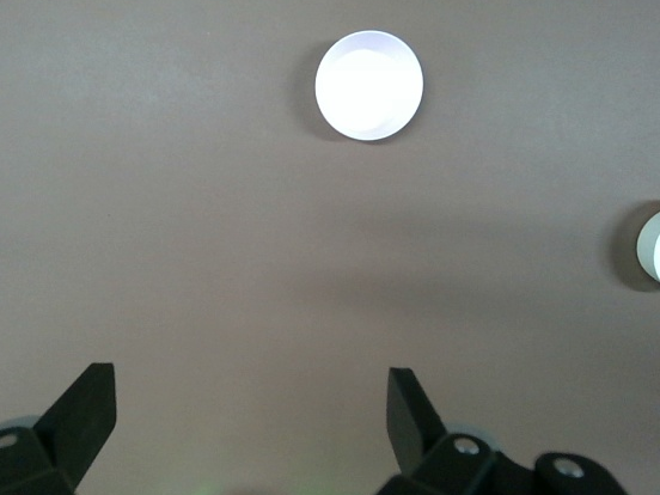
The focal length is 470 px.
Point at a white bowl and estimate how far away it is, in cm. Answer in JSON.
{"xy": [368, 83], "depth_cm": 55.1}
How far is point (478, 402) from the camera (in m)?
0.614
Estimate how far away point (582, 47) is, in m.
0.546
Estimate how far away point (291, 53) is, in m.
0.558
